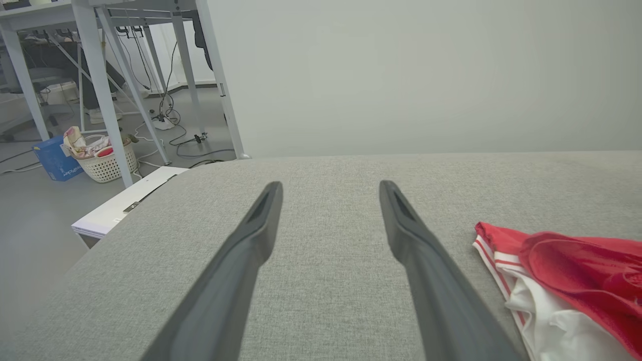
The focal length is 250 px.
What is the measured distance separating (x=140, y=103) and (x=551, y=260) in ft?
4.947

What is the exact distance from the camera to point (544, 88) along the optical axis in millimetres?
553

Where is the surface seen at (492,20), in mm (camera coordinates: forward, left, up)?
(499, -361, 320)

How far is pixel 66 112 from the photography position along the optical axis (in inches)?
84.42

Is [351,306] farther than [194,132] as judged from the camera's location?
No

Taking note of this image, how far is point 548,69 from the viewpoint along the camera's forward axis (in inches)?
20.94

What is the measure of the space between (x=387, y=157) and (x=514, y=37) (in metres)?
0.401

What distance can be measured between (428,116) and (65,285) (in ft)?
2.390

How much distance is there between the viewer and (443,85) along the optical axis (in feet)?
1.908

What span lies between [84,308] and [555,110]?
36.47 inches

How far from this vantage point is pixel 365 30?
0.542 m

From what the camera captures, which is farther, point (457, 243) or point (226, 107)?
point (226, 107)

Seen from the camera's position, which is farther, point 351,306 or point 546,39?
point 546,39

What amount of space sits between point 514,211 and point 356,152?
45.8cm

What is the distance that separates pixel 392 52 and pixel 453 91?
6.90 inches

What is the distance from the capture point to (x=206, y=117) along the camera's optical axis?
78.62 inches

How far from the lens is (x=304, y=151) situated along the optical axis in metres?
0.736

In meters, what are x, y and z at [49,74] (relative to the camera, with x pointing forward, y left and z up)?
(1.743, 2.074, 0.748)

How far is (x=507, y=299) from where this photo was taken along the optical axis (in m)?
0.201

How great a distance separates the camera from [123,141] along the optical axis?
4.032 feet

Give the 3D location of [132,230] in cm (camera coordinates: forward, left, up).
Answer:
(33.1, 26.2, -8.1)

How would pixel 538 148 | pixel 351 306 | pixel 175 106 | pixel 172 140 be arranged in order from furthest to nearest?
pixel 175 106, pixel 172 140, pixel 538 148, pixel 351 306

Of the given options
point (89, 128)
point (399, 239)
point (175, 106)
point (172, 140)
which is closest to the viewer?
point (399, 239)
